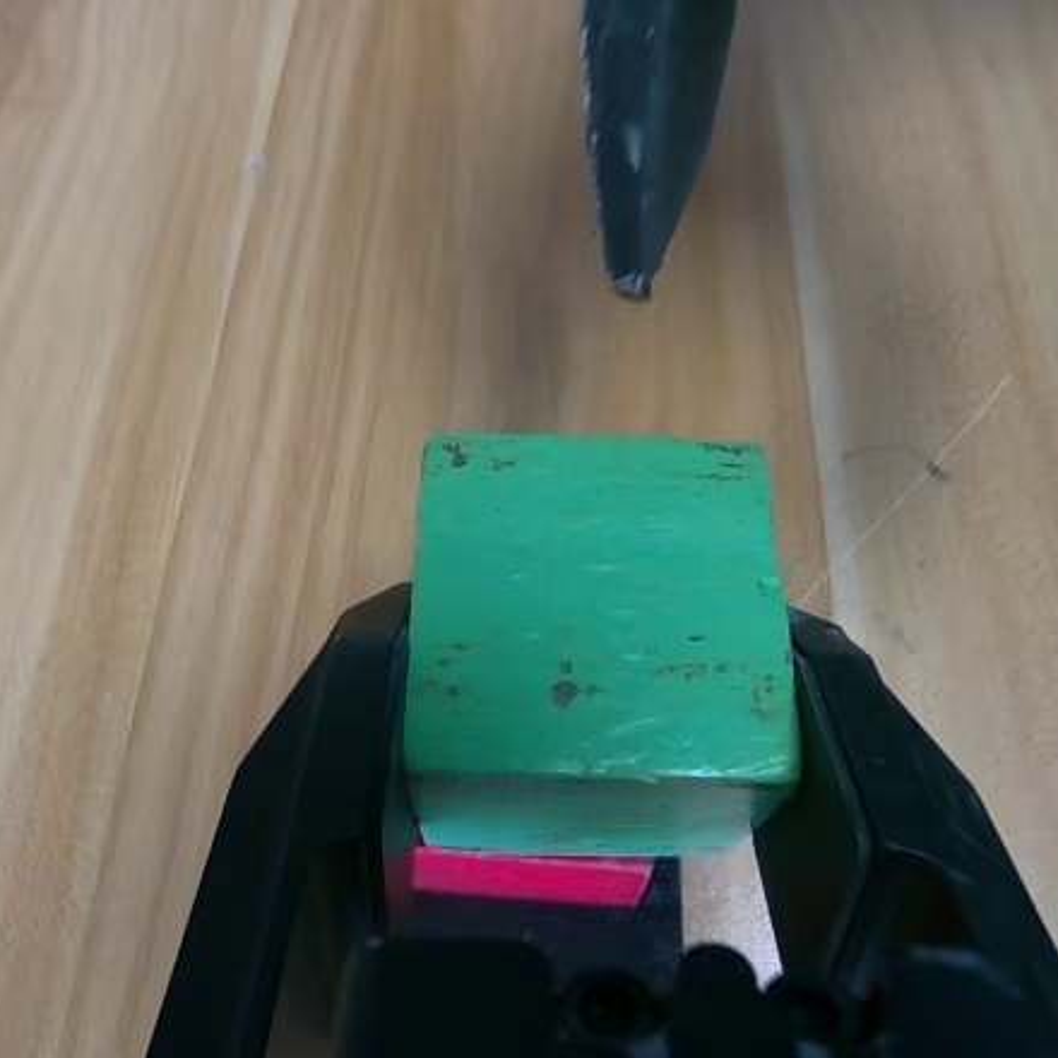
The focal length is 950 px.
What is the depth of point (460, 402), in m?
0.226
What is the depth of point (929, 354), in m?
0.223
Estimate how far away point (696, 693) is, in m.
0.101
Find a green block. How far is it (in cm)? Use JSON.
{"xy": [602, 708], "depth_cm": 10.0}
